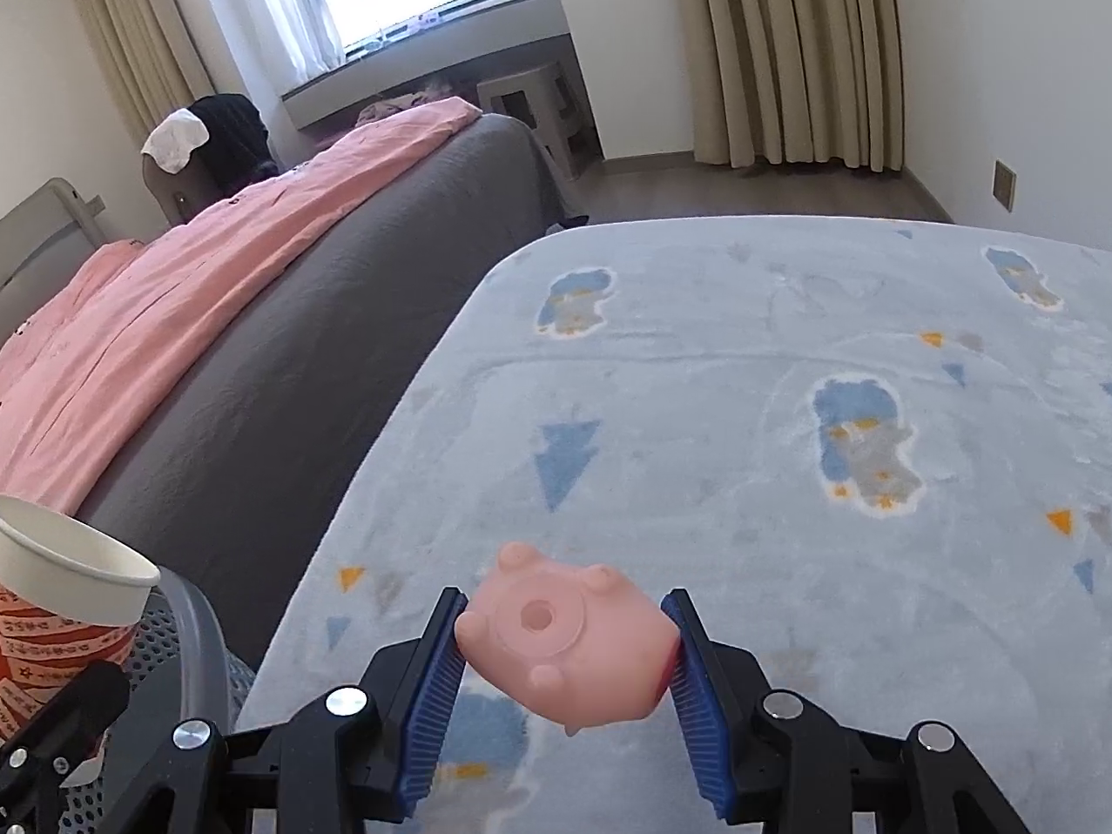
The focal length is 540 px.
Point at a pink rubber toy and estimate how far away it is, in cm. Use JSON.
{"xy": [576, 645], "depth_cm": 9.8}
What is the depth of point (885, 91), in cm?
111.3
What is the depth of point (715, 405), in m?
0.263
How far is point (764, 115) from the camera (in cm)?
132.7
